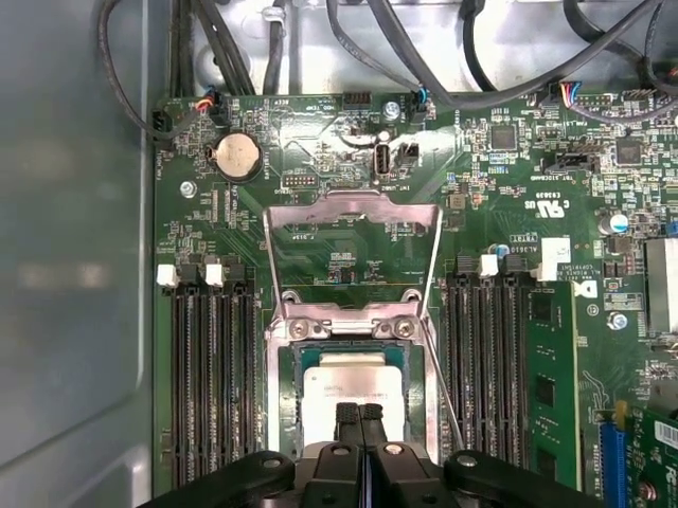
Question: Does the black-framed square socket near (318,351) fall at a range of less than 14 cm from the camera?
Answer: no

Question: Range to pixel (583,468) (centimeters)? Leave out the unit.
Answer: 19

Question: How far are the pale silvery square chip near (353,378) and pixel (104,104) from each other (centimeters)? Leave out the unit.
Answer: 15

Question: Taking depth into account, what's the distance between the black-framed square socket near (318,351) and pixel (438,375) (centimeters)? Leave out the unit.
Answer: 5

